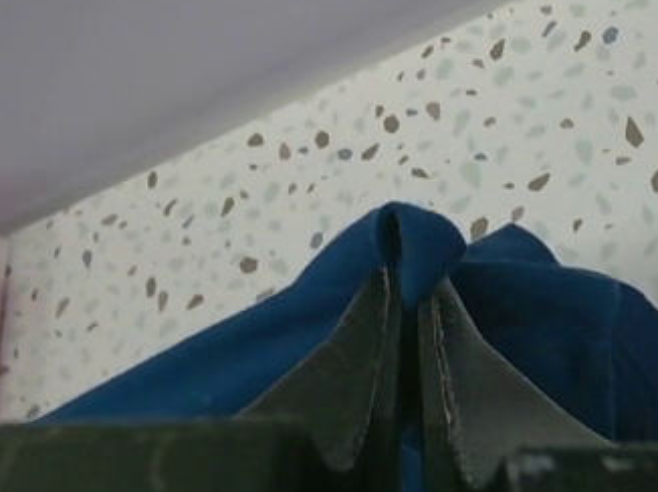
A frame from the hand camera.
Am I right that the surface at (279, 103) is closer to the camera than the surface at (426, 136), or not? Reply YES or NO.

NO

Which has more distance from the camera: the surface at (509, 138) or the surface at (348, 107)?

the surface at (348, 107)

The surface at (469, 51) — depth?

66.6 cm

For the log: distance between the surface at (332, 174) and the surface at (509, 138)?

16.5 cm

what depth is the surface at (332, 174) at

70.0 cm

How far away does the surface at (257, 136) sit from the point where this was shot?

76.7 cm

